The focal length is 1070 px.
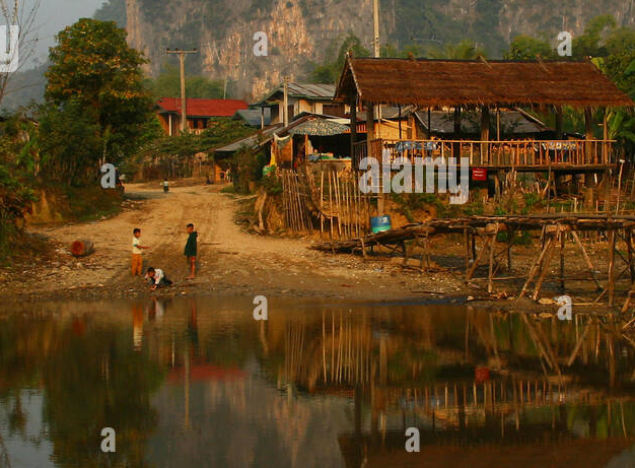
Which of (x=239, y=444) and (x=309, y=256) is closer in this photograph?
(x=239, y=444)

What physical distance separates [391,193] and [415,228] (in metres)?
4.39

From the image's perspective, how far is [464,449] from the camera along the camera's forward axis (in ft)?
39.0

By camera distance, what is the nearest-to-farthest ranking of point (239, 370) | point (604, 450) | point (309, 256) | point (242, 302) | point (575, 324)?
1. point (604, 450)
2. point (239, 370)
3. point (575, 324)
4. point (242, 302)
5. point (309, 256)

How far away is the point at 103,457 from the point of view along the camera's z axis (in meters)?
12.2

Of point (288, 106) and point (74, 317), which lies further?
point (288, 106)

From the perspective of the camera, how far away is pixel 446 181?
30.8 meters

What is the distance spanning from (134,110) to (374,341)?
26900 millimetres

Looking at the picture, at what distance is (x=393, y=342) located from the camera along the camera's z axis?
18.4 m

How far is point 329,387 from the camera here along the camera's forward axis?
15.3 metres

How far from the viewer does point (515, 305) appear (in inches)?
870

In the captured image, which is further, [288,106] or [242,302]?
[288,106]

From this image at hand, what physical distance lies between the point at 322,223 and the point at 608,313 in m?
11.0

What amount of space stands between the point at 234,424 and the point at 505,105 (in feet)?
59.9

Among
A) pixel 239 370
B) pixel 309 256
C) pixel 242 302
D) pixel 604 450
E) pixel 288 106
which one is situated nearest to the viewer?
pixel 604 450

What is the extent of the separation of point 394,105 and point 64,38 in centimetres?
1822

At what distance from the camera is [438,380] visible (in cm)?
1535

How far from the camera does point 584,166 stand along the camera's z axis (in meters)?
30.9

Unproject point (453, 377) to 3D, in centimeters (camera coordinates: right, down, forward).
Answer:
(199, 209, 1547)

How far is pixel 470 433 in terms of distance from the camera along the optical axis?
12527mm

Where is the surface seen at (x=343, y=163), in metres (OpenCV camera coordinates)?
(0.84, -2.23, 34.05)

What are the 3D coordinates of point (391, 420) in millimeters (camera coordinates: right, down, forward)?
(930, 2350, 13415)

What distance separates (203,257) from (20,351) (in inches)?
405
